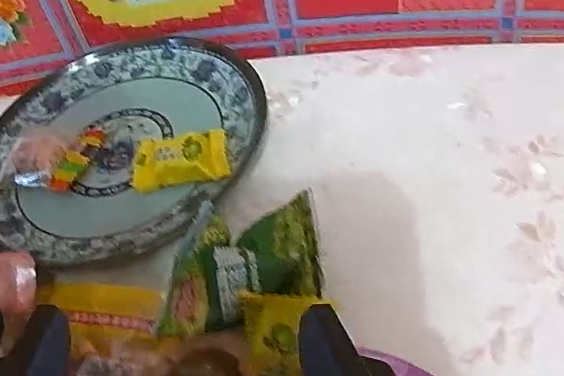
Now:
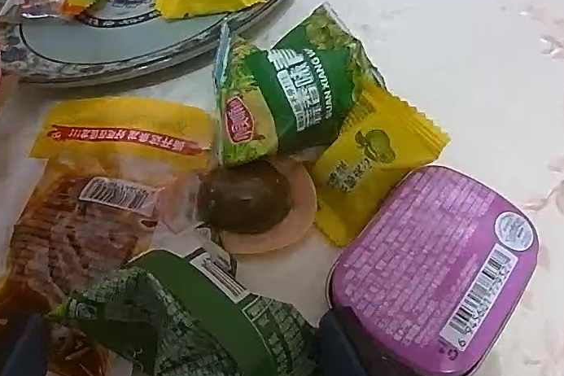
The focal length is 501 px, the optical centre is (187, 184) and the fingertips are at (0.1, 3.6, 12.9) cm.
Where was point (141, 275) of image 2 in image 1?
out of view
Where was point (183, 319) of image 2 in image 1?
out of view
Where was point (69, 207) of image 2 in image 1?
out of view
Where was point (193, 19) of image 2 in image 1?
[167, 190]
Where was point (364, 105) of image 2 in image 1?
[307, 294]
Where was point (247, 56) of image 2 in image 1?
[210, 245]
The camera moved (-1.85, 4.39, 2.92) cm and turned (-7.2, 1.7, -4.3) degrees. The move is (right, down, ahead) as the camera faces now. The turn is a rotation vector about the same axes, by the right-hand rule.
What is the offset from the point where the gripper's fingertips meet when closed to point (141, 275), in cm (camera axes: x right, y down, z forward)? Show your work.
Match in image 1: out of view, so can't triangulate
Depth by eye ≈ 11.0 cm
Right of the camera = (x − centre x) × depth / focal length = (141 − 187) × 11.0 / 501 = -1.0 cm
Down from the camera = (y − centre y) × depth / focal length = (275 − 184) × 11.0 / 501 = 2.0 cm
Offset = (right, down, depth) − fingertips = (-1.0, 2.0, 11.0) − (0.1, 3.6, 12.9) = (-1.1, -1.6, -1.9) cm
Between the fingers? no
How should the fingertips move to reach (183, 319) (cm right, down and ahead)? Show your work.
Match in image 1: out of view, so can't triangulate
Depth by eye ≈ 10.5 cm
Right of the camera = (x − centre x) × depth / focal length = (183 − 187) × 10.5 / 501 = -0.1 cm
Down from the camera = (y − centre y) × depth / focal length = (319 − 184) × 10.5 / 501 = 2.8 cm
Offset = (right, down, depth) − fingertips = (-0.1, 2.8, 10.5) − (0.1, 3.6, 12.9) = (-0.2, -0.8, -2.4) cm
Between the fingers? maybe
